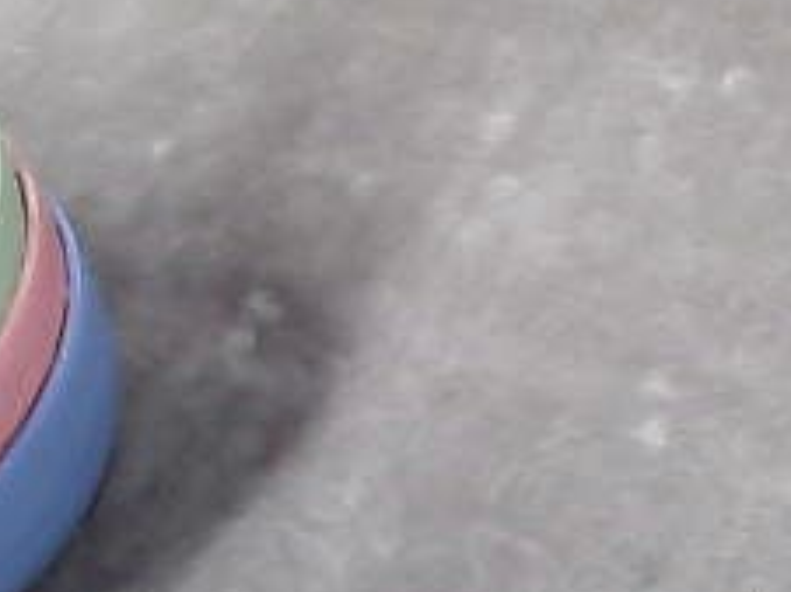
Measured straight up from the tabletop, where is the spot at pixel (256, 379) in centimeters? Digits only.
0.0
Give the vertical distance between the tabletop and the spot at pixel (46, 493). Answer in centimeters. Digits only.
4.5
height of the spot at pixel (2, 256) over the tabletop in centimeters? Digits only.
10.1
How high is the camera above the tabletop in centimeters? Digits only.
33.4
